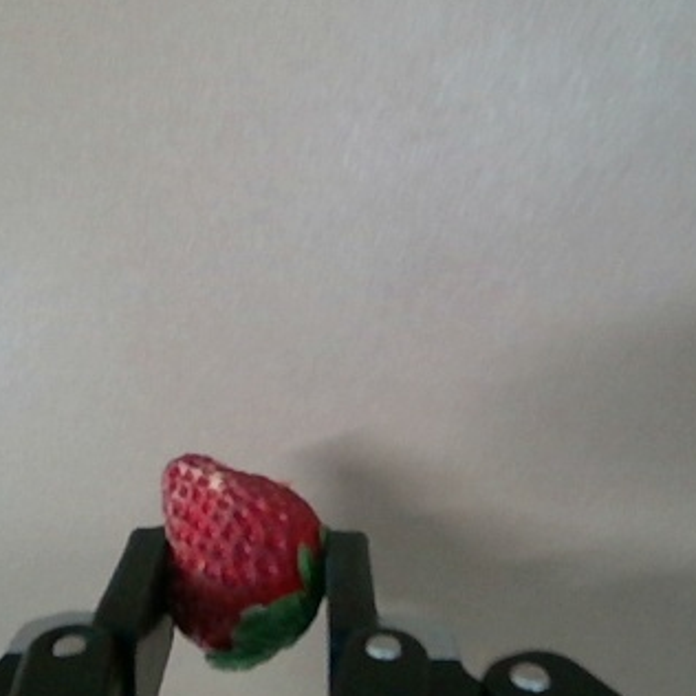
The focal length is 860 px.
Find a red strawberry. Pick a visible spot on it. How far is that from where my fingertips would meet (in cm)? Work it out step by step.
Where the fingertips would meet: pixel (253, 582), depth ≈ 16.4 cm
Red strawberry: pixel (238, 547), depth ≈ 14.4 cm
Forward = object depth - fingertip depth = 14.4 - 16.4 = -2.0 cm
Right of the fingertips ≈ -0.1 cm
Down from the fingertips ≈ -1.3 cm
Straight-line distance = sqrt(forward^2 + right^2 + down^2) = sqrt((-2.0)^2 + (-0.1)^2 + (-1.3)^2) = 2.4 cm
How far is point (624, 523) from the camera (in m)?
0.16
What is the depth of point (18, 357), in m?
0.22
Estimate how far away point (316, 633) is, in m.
0.19
